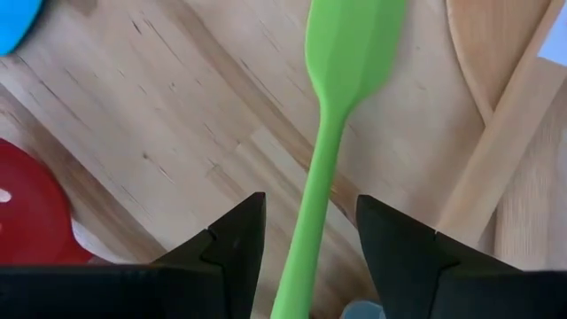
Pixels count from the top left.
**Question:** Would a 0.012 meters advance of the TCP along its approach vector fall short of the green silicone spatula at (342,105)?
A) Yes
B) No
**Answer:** A)

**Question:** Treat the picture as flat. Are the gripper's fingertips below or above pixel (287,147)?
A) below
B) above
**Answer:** A)

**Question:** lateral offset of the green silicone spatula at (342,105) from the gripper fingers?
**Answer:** 1.4 centimeters right.

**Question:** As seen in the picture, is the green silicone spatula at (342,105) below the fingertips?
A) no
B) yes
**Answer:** A)

